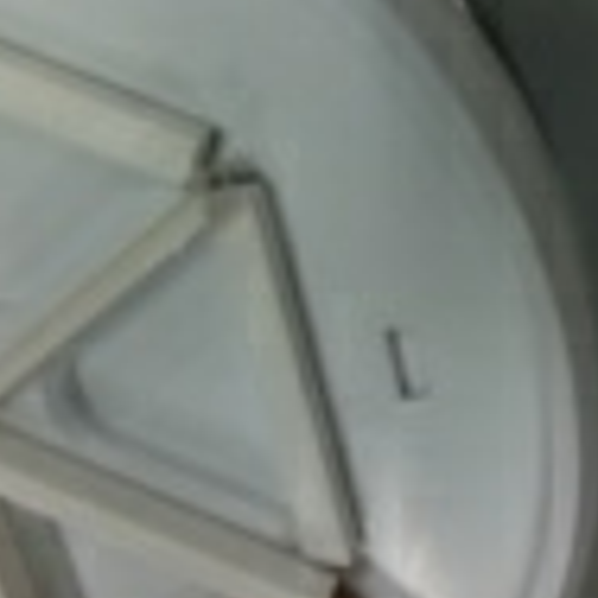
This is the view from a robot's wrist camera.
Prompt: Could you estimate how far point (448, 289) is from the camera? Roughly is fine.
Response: Approx. 0.17 metres

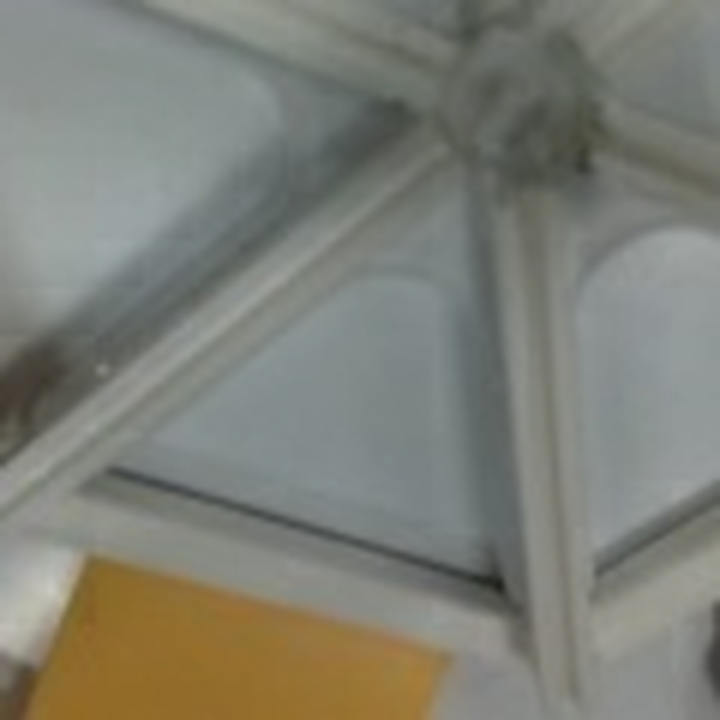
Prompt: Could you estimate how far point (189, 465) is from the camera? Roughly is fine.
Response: Approx. 0.14 metres

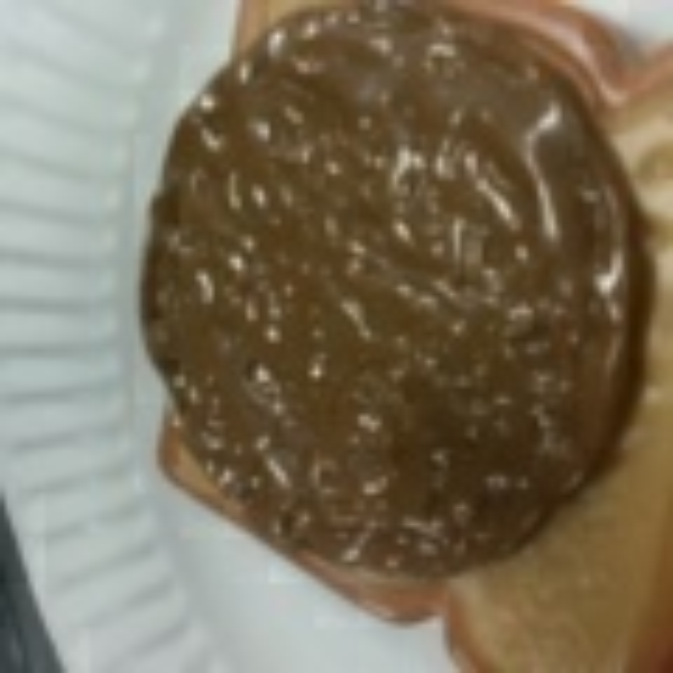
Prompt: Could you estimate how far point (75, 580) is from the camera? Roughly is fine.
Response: Approx. 0.16 metres

